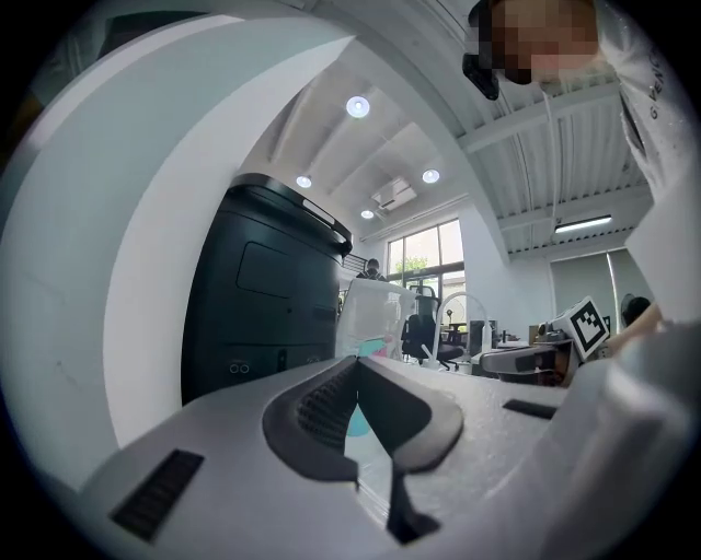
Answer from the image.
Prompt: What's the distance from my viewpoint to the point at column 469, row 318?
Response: 147.5 inches

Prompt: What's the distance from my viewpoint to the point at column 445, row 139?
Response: 45.7 inches

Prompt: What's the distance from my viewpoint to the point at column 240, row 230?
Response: 14.0 inches

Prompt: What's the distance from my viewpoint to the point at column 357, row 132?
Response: 140.6 inches

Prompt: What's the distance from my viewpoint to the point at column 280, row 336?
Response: 16.2 inches

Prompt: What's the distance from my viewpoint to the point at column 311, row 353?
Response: 19.3 inches

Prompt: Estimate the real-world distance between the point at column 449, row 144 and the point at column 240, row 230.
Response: 74.3 inches

